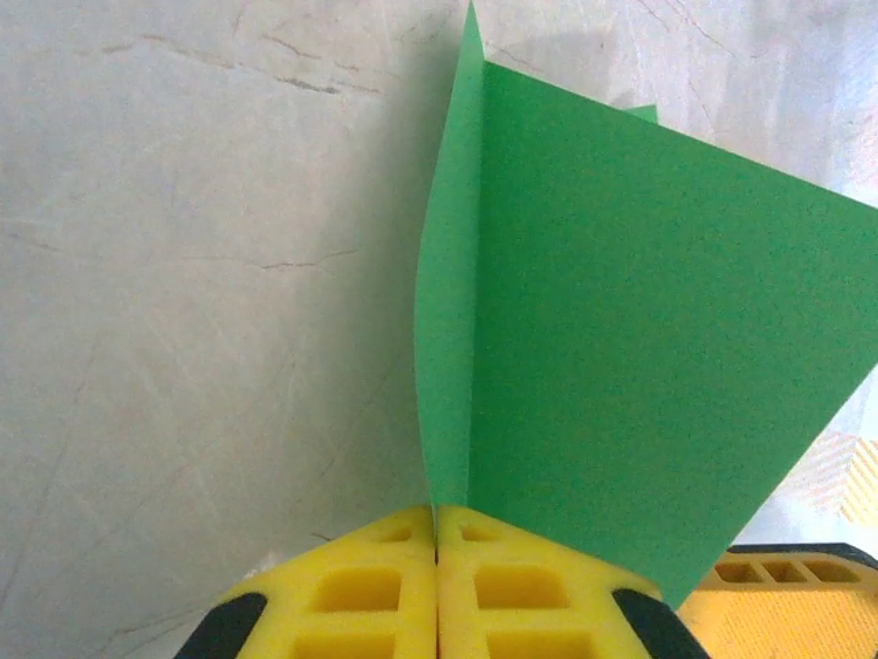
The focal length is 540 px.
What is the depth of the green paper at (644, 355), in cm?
8.9
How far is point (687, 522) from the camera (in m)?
0.10
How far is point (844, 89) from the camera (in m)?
0.27
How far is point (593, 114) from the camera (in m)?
0.09
